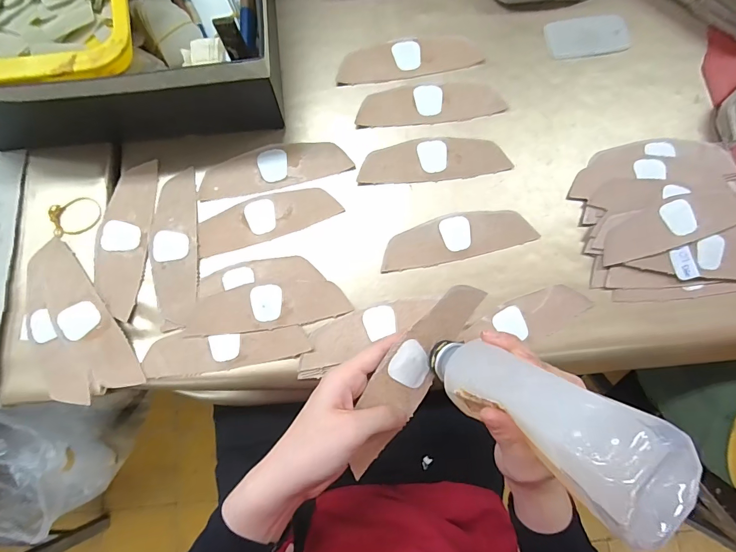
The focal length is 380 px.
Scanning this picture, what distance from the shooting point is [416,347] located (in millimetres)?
299

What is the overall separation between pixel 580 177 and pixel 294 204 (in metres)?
0.337

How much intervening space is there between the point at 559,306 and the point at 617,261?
0.080m

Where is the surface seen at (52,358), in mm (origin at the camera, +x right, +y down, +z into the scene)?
(-328, 86, 391)

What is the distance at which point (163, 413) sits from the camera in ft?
3.346

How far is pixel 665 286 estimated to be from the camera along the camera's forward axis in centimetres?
41.7

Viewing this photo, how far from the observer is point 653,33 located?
465 millimetres

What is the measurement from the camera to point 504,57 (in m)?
0.461

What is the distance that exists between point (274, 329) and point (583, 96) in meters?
0.449

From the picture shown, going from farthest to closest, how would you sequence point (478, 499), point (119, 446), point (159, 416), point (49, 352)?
point (159, 416) > point (119, 446) > point (478, 499) > point (49, 352)

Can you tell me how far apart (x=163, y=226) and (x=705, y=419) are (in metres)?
0.776

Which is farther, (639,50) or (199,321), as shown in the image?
(639,50)

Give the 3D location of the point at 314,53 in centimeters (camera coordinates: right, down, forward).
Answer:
(-6.5, -27.0, 45.6)

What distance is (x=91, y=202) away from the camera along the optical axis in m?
0.421

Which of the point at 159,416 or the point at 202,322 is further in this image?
the point at 159,416

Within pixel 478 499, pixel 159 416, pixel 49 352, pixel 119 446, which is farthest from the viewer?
pixel 159 416

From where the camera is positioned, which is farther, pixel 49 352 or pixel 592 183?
pixel 592 183

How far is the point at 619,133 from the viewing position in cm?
44.6

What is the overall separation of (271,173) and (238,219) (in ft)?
0.216

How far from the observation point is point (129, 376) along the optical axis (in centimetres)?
39.0

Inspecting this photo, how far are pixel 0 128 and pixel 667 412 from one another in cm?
95.9

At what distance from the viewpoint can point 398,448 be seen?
0.463 meters

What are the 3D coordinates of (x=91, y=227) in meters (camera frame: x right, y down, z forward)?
(-0.306, -0.054, 0.417)
